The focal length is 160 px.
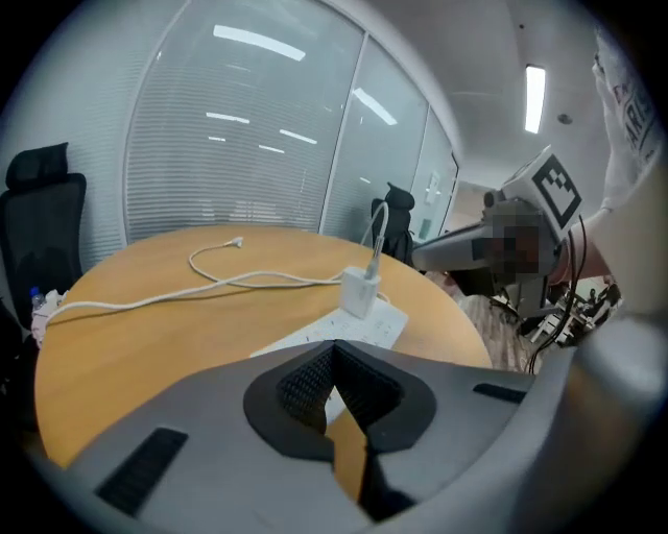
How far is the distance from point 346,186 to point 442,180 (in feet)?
6.53

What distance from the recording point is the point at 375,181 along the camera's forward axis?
44.62 inches

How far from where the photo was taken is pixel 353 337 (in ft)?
0.58

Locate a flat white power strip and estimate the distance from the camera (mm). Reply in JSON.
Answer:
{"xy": [339, 333], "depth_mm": 177}

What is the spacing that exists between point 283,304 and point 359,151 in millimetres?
1113

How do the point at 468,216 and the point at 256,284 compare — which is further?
the point at 468,216

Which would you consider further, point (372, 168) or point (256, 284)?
point (372, 168)

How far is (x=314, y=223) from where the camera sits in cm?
98.5

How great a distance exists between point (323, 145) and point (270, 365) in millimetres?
1031

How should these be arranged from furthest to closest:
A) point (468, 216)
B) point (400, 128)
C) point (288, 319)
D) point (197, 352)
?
point (468, 216) → point (400, 128) → point (288, 319) → point (197, 352)

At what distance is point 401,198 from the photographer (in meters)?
1.06

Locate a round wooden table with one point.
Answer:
(137, 335)

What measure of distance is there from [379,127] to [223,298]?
1387 mm

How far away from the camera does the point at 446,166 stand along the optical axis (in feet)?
6.18

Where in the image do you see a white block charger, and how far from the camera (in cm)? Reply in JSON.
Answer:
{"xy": [362, 291], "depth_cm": 19.5}

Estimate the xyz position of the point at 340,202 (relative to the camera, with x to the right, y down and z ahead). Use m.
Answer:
(0.052, -0.424, 1.025)

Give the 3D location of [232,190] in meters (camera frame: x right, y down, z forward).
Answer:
(-0.474, -0.353, 0.625)

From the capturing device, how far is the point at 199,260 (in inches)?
11.89

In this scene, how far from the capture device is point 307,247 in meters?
0.55

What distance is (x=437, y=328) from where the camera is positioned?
0.25 meters
